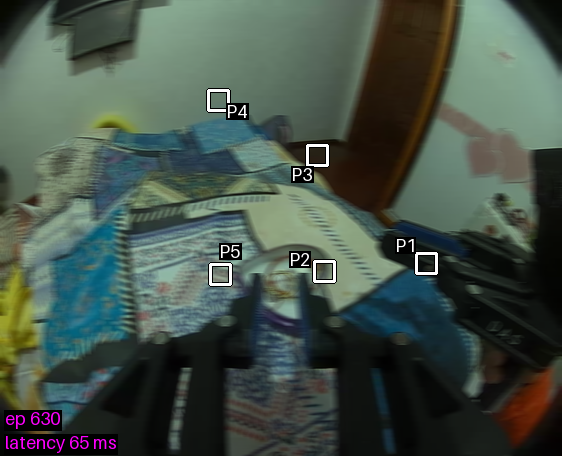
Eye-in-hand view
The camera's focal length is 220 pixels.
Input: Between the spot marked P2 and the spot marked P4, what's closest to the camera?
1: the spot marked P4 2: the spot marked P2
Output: 2
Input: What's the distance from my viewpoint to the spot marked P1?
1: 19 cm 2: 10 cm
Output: 2
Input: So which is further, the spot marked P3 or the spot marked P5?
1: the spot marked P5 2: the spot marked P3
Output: 2
